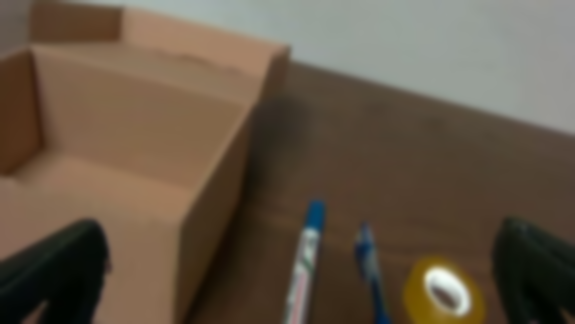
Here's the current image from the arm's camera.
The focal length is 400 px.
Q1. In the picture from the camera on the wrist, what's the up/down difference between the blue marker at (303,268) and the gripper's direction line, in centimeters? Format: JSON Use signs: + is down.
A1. {"down_cm": 15.2}

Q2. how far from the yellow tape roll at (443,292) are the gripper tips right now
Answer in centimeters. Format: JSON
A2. {"estimate_cm": 25.1}

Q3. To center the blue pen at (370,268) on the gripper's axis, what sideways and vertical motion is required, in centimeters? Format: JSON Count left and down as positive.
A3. {"left_cm": -5.5, "down_cm": 16.5}

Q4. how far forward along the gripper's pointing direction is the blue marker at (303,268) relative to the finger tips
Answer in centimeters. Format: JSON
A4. {"estimate_cm": 13.9}

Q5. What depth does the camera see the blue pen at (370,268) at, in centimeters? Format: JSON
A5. {"estimate_cm": 30.1}

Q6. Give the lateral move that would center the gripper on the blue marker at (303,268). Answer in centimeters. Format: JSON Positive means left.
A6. {"left_cm": -0.4}

